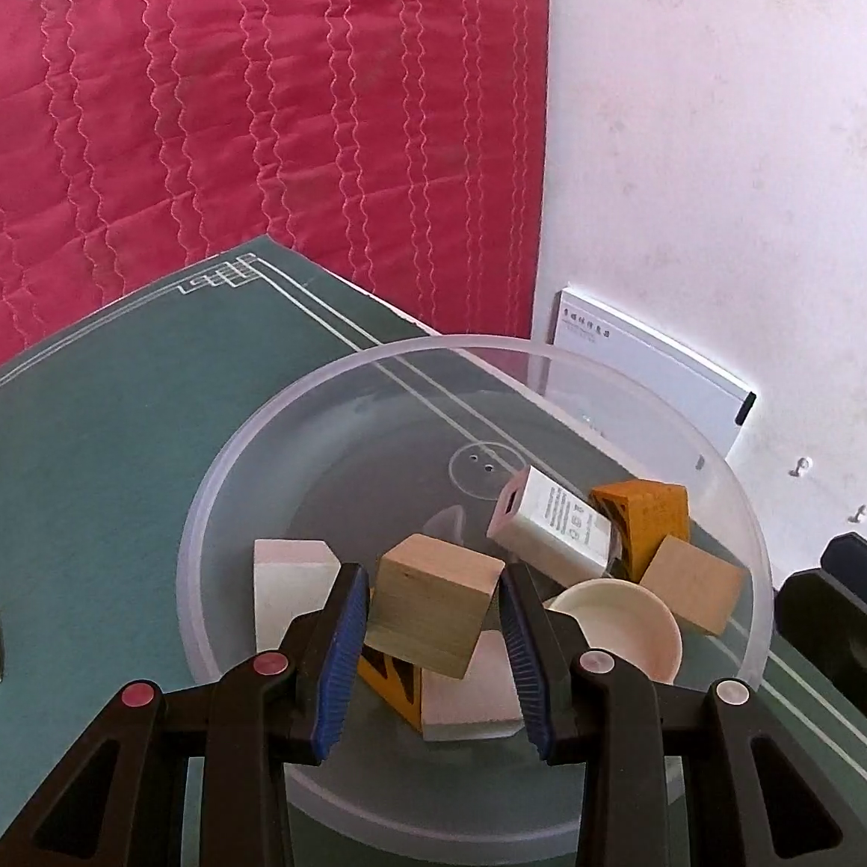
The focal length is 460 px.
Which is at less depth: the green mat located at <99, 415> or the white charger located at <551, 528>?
white charger
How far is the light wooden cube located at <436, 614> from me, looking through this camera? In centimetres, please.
11.6
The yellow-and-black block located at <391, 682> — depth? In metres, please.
0.123
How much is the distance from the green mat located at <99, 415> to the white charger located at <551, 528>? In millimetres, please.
286
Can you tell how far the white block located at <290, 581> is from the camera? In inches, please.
5.6
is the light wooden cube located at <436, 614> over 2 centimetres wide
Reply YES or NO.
YES
